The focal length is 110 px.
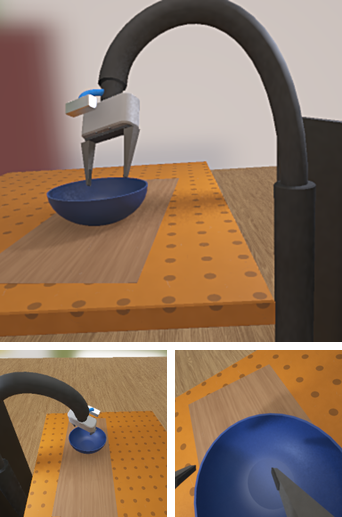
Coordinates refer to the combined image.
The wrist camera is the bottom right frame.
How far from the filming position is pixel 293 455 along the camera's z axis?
188 mm

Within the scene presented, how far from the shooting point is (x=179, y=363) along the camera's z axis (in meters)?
1.742

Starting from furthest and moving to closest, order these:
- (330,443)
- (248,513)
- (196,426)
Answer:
(196,426)
(248,513)
(330,443)

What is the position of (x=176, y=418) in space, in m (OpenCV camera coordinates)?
(-0.214, -0.040, 0.278)

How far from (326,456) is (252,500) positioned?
129 millimetres

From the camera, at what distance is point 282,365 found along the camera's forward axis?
276mm

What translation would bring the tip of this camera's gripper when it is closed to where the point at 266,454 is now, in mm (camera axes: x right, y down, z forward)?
(43, -2, 75)

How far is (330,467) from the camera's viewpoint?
0.150 m

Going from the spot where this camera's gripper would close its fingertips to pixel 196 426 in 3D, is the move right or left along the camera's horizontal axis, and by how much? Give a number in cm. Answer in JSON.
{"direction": "left", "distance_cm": 12.0}

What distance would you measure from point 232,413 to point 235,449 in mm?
96

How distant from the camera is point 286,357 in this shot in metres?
0.283

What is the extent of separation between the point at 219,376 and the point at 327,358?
266 mm

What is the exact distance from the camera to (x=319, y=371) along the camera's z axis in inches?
9.87

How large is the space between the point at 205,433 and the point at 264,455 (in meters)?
0.143

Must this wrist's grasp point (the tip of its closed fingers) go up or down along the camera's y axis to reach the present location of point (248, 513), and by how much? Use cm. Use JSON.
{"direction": "down", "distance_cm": 8.3}

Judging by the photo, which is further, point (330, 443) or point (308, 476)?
point (308, 476)

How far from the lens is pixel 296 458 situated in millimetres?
185

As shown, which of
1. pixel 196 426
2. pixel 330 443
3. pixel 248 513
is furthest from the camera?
pixel 196 426

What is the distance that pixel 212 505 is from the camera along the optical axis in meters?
0.153

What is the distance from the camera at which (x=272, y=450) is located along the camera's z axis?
19.9 cm

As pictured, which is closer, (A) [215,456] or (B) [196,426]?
(A) [215,456]

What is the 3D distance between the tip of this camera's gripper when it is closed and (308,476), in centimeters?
11.7

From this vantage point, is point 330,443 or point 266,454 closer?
point 330,443

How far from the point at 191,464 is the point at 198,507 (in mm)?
113

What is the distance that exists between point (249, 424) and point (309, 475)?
0.395 ft

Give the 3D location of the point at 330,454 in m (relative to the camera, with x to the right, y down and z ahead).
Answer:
(0.091, 0.026, 0.147)

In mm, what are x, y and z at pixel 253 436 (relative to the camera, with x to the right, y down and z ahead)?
(-10, 5, 193)
